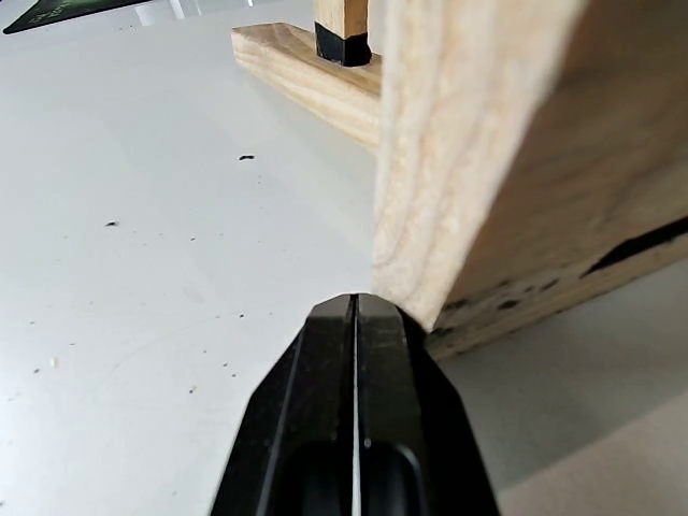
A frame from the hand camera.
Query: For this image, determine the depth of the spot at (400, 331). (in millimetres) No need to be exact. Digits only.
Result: 77
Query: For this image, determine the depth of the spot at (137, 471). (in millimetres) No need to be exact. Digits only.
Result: 78
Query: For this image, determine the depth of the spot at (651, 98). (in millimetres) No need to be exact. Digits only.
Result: 46
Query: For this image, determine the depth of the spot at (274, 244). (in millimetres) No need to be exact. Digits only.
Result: 122
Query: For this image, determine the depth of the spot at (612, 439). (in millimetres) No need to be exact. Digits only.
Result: 77
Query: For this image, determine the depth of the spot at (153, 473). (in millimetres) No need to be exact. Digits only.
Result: 77
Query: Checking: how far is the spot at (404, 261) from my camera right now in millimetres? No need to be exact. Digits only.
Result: 74
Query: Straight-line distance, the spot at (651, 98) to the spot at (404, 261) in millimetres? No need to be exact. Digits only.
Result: 47
